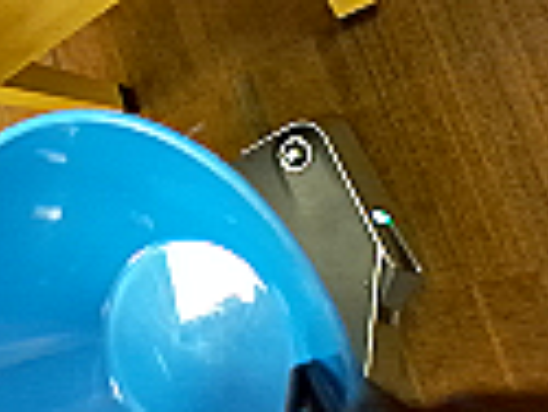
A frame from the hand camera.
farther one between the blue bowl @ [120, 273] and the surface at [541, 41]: the surface at [541, 41]
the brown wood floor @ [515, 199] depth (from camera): 77.5cm
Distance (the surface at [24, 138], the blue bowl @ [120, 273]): 8.6cm
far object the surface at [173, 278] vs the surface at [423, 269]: the surface at [423, 269]
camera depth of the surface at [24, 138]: 13.9cm
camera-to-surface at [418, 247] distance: 85.0cm
